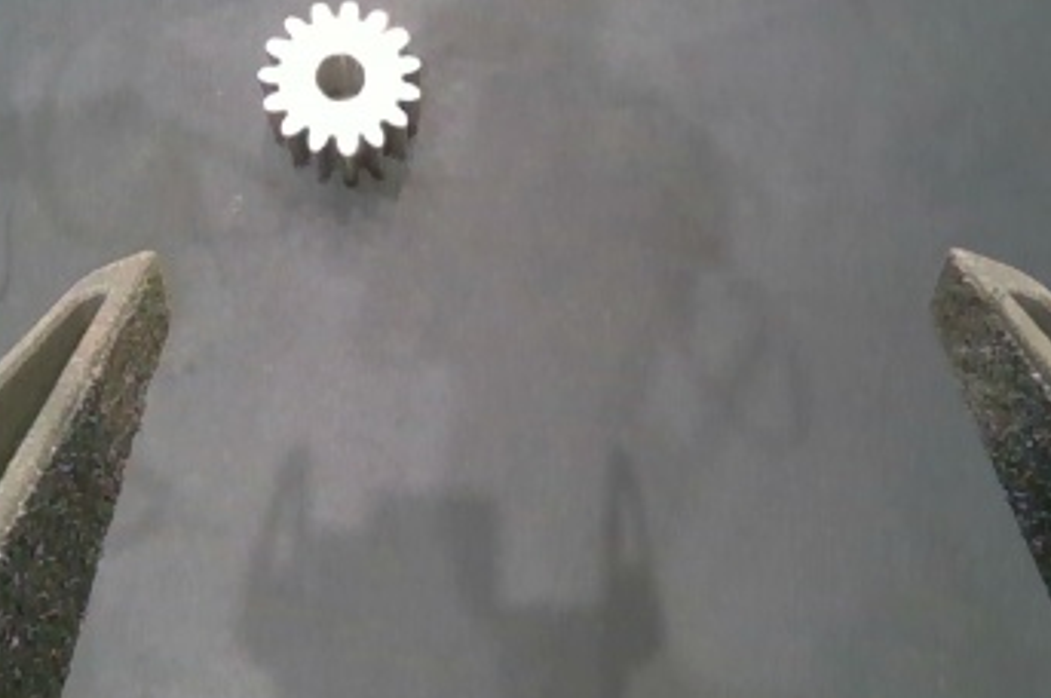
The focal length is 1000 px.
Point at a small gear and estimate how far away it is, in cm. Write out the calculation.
Location: (338, 78)
Edges: (265, 91), (418, 91)
Span in the image = 418 - 265 = 153 px
True span ~ 4.8 cm
Depth = focal length * true span / span in the image = 1000 * 4.8 / 153 = 31.4 cm
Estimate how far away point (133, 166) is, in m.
0.337
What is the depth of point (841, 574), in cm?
33.1
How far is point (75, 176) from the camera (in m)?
0.336
